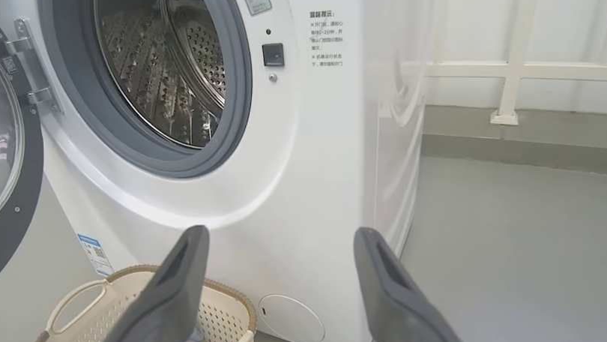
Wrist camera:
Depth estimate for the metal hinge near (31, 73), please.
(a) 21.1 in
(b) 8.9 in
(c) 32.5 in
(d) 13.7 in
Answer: (a)
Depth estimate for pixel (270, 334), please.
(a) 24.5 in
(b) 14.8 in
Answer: (a)
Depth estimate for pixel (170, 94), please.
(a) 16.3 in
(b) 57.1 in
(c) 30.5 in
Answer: (c)
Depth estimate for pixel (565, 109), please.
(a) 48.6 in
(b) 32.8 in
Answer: (a)
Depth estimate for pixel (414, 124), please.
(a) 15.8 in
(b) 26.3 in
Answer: (b)
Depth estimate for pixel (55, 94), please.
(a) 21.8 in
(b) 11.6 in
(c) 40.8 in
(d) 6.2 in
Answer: (a)
